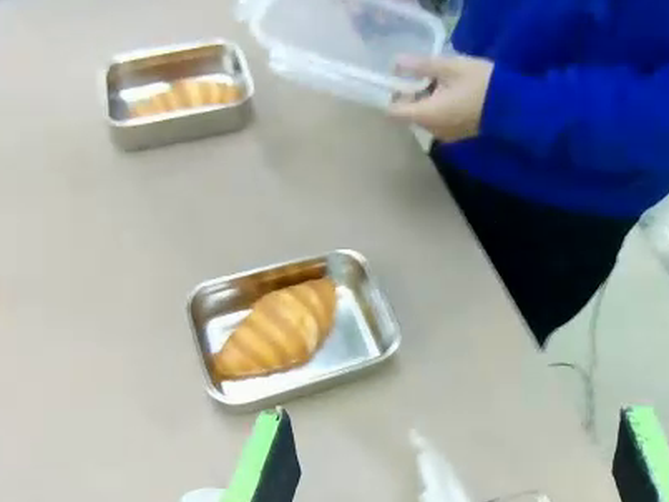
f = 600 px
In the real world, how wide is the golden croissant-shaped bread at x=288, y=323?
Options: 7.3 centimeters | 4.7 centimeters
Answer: 7.3 centimeters
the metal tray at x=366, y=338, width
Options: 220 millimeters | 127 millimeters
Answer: 127 millimeters
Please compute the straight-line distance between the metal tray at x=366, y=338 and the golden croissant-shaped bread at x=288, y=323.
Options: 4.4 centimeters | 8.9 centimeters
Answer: 8.9 centimeters
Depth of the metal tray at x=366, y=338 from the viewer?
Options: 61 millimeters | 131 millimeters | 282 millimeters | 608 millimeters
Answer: 608 millimeters
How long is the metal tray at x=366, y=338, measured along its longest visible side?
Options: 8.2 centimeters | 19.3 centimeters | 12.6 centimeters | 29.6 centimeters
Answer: 19.3 centimeters
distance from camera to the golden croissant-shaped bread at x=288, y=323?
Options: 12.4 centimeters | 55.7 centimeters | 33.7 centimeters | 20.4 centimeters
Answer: 55.7 centimeters
